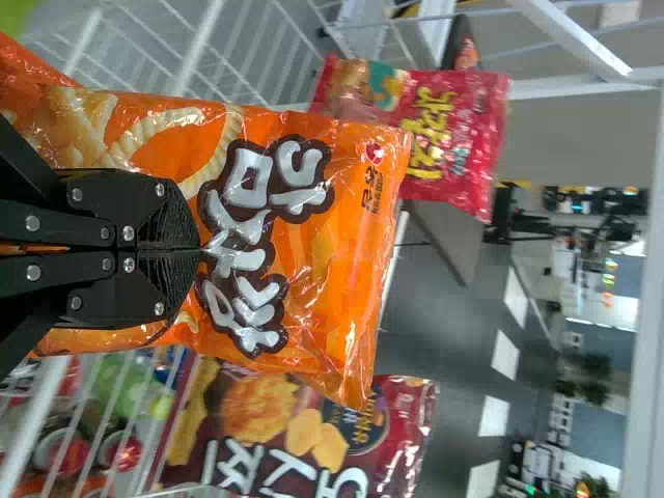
How far do you reckon the point at (265, 443) is from the point at (322, 459) (metres)? Reply in plain English. Answer: About 0.05 metres apart.
Which sits in front relative to the camera, the point at (265, 443) or the point at (489, 136)? Reply in plain English. Answer: Should be the point at (265, 443).
What's the length of the vector from the point at (329, 84) to the point at (333, 414) (metres)? Reply in plain English. Answer: I'd say 0.36 metres.
What's the camera depth reading for the point at (333, 414) (metres)? Reply in plain English. Answer: Close to 0.37 metres.
